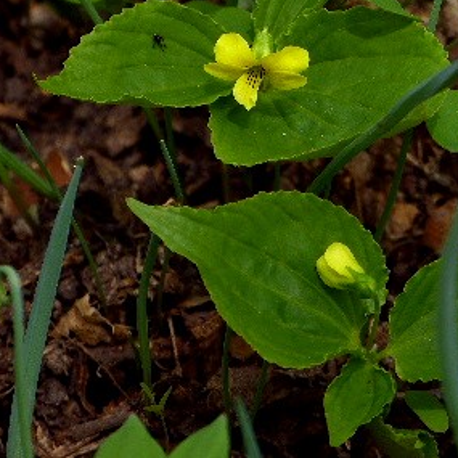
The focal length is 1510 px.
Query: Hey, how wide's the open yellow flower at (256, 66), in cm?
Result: approximately 2 centimetres
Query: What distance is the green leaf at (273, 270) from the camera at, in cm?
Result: approximately 26 centimetres
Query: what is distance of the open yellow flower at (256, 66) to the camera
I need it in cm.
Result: approximately 28 centimetres
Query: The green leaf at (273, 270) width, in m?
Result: approximately 0.03 metres
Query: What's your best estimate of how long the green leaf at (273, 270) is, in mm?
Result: approximately 45 millimetres
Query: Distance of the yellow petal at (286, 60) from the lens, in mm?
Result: approximately 270 millimetres
